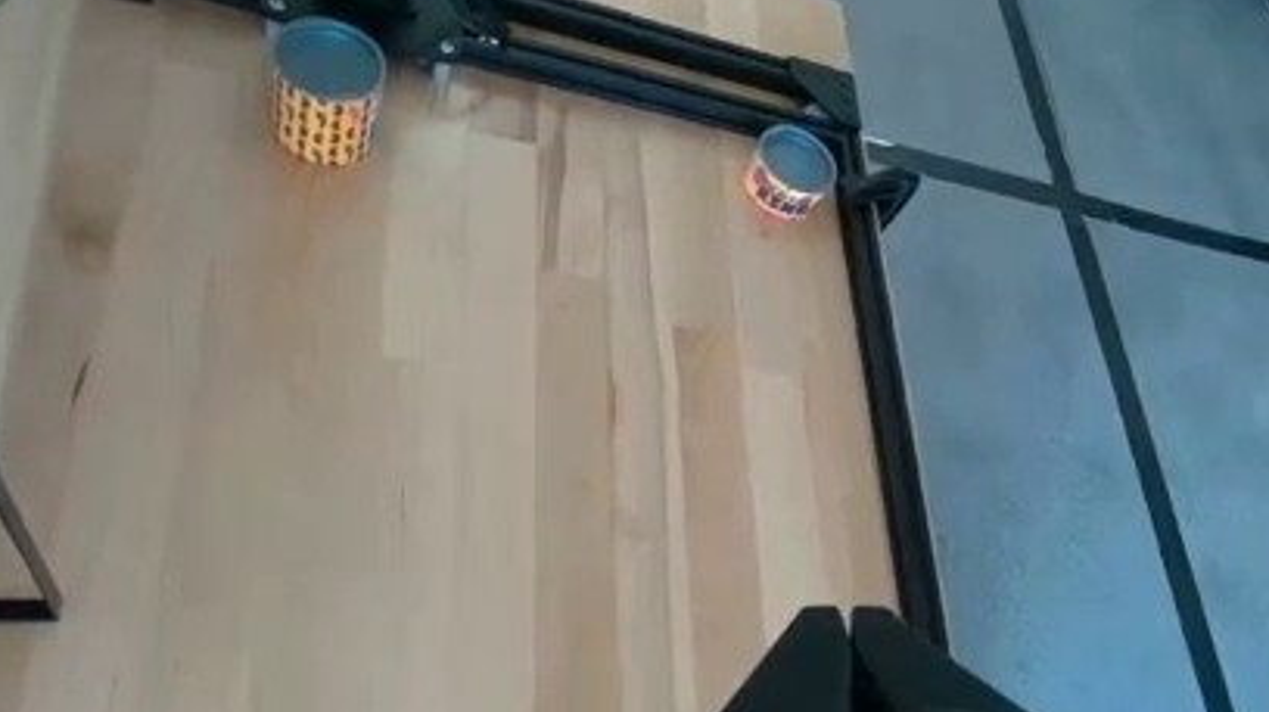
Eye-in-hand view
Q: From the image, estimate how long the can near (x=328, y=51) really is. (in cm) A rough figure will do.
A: about 8 centimetres
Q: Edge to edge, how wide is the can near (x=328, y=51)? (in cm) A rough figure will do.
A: about 6 centimetres
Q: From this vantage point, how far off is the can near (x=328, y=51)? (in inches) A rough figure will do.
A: about 24 inches
